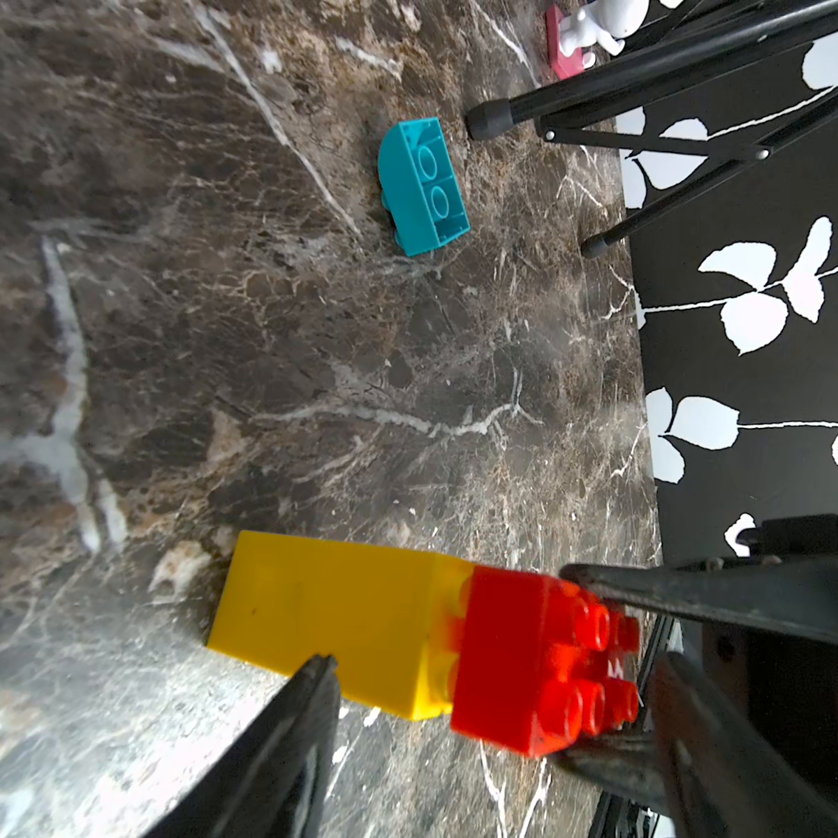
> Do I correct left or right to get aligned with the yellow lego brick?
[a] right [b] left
[b]
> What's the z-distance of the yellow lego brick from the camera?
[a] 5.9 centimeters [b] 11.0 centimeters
[b]
